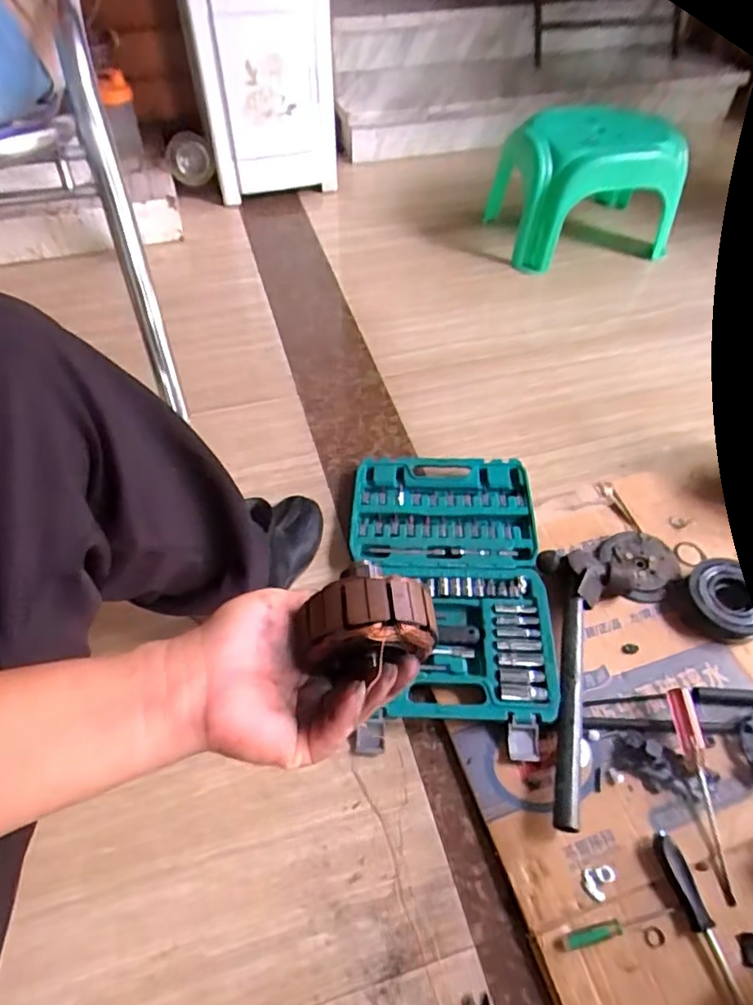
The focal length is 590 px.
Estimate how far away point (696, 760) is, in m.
0.603
